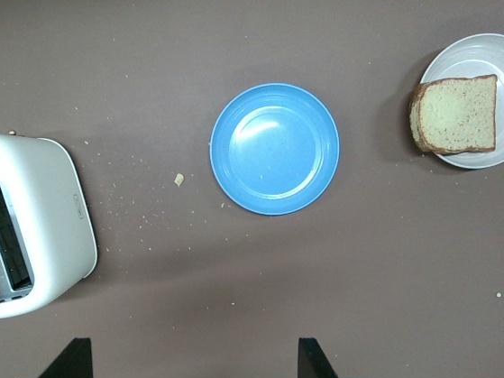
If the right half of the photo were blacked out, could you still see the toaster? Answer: yes
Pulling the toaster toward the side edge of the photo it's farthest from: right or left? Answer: right
